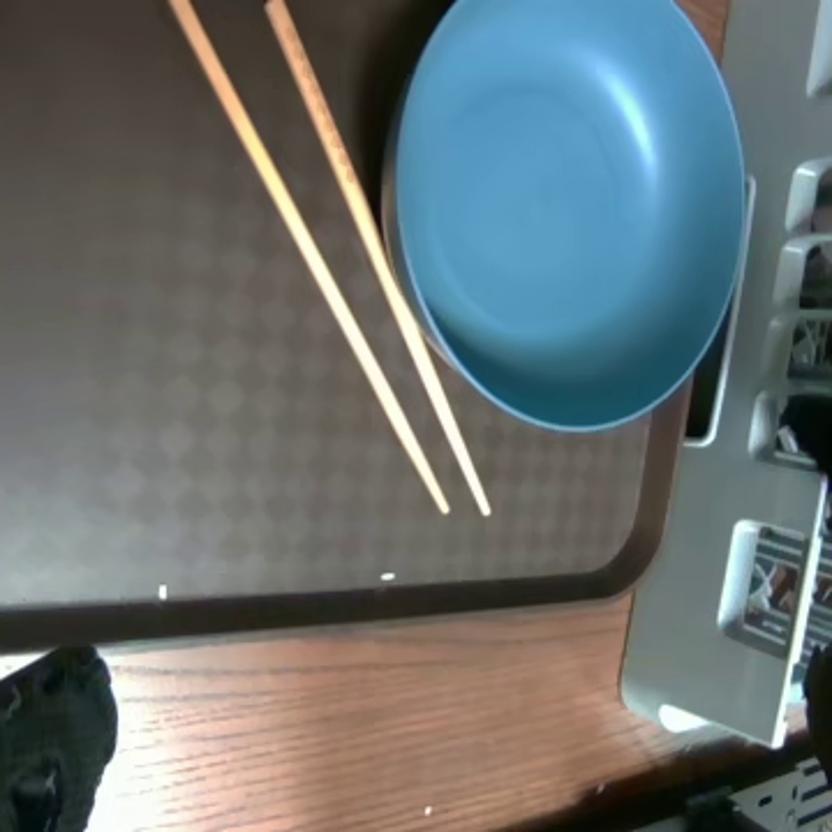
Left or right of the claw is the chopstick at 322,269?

Left.

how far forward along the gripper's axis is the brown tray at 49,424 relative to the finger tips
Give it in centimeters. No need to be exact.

17 cm.

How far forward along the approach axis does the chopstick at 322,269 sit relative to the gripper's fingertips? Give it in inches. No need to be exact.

9 in.

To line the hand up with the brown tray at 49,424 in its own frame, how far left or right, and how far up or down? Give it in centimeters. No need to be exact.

Left 14 cm / down 5 cm.

